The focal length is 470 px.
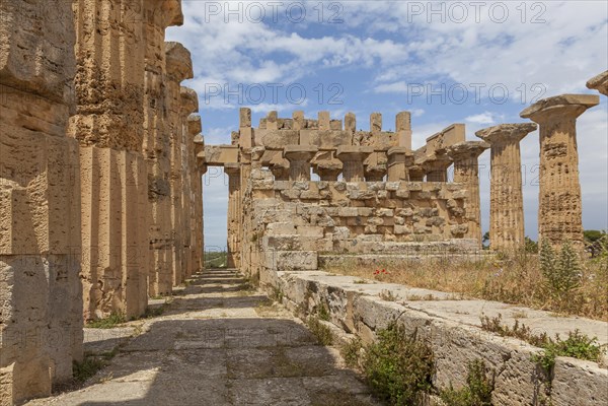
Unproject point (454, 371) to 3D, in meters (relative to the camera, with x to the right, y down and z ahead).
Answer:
(0.99, 1.11, 3.08)

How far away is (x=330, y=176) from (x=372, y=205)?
1241 cm

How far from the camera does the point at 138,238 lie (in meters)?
7.94

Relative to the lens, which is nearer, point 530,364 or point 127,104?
point 530,364

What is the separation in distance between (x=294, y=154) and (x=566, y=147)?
9929 mm

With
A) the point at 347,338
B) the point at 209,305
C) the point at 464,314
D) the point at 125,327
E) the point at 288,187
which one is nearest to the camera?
the point at 464,314

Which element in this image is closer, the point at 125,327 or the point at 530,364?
the point at 530,364

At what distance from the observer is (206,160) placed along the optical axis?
26.9 m

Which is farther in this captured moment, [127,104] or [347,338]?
[127,104]

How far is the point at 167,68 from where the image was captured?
549 inches

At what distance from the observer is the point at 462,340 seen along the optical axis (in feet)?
9.77

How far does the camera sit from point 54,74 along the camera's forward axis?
4164 millimetres

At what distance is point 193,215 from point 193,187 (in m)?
1.69

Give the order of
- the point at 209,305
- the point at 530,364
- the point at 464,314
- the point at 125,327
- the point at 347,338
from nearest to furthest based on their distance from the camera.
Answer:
the point at 530,364, the point at 464,314, the point at 347,338, the point at 125,327, the point at 209,305

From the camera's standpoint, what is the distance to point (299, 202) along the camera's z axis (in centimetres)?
1309

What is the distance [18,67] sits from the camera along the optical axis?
12.4 ft

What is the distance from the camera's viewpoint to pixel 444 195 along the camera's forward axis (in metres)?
14.6

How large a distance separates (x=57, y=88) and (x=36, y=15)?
62 centimetres

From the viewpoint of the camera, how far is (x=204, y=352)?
558 cm

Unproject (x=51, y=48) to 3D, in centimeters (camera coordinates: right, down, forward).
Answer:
(-225, -138, 416)

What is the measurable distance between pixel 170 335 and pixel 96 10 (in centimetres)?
525

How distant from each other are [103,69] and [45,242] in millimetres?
4477

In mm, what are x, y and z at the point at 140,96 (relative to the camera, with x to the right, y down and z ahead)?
(-2920, -1889, 8328)
